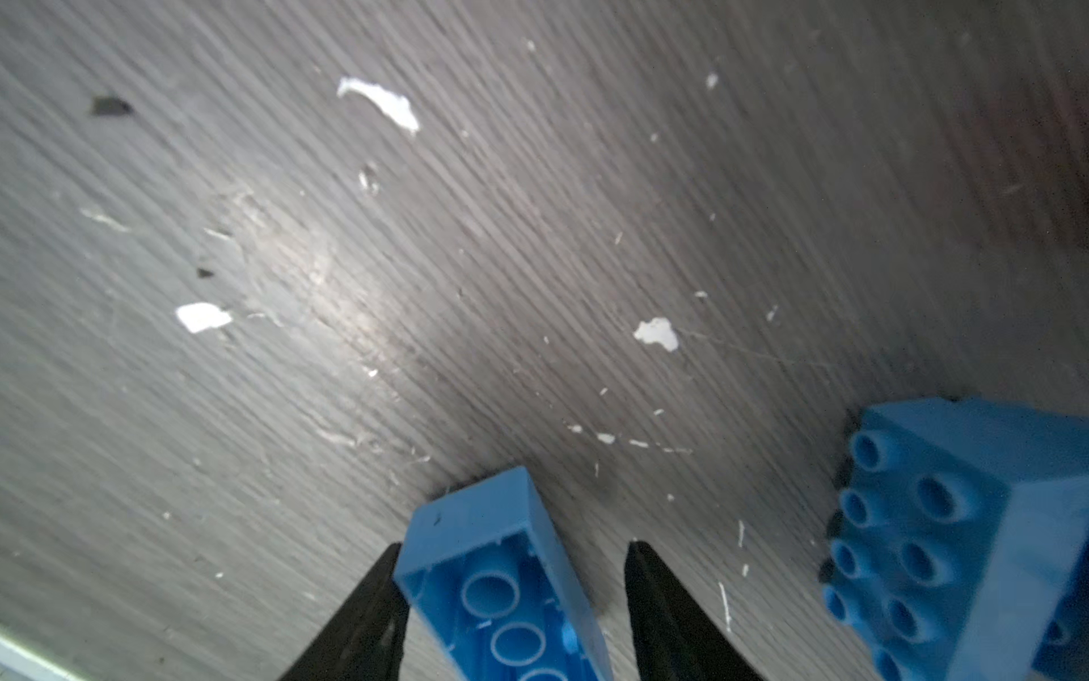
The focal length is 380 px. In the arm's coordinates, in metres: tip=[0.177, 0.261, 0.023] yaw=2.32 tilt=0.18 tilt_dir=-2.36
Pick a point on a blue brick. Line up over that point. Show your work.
Blue brick: pixel (501, 518)
Where the gripper would land: (518, 561)
Gap right in the picture: about -0.004 m
Gap up in the picture: about 0.019 m
Picture right, in the arm's axes = (cos(yaw), sin(yaw)) = (cos(2.32), sin(2.32)) = (-0.681, 0.732)
Picture up, in the arm's axes = (-sin(yaw), cos(yaw)) = (-0.732, -0.681)
Move = gap right * picture right + gap up * picture up = -0.004 * (-0.681, 0.732) + 0.019 * (-0.732, -0.681) = (-0.011, -0.016) m
Target = tip + move = (0.177, 0.261) + (-0.011, -0.016) = (0.166, 0.245) m
Length of the move = sqrt((-0.011)^2 + (-0.016)^2) = 0.019 m
Lined up already (within 0.02 m)? 0.019 < 0.02, so yes
